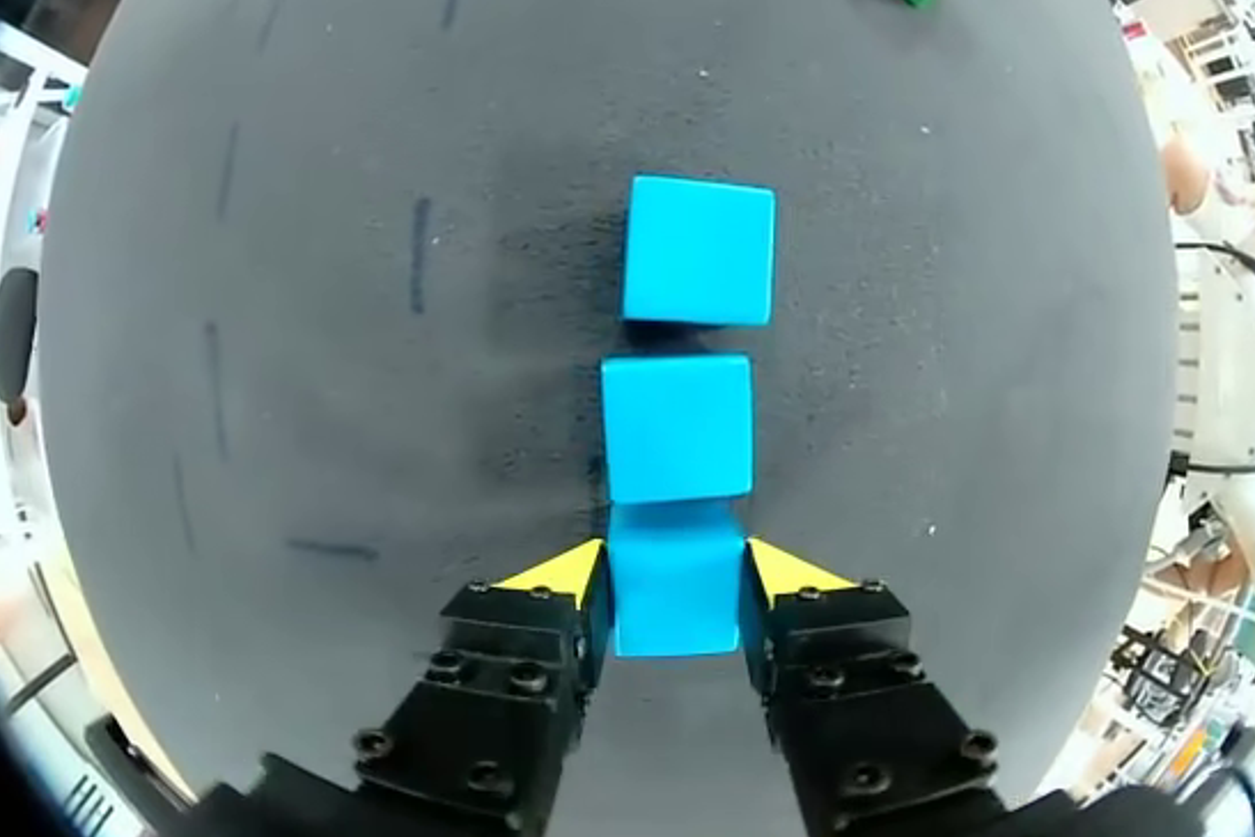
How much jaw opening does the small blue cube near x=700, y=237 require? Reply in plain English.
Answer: Best guess: 3.0 cm.
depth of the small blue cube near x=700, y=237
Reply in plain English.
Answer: Roughly 9.7 cm.
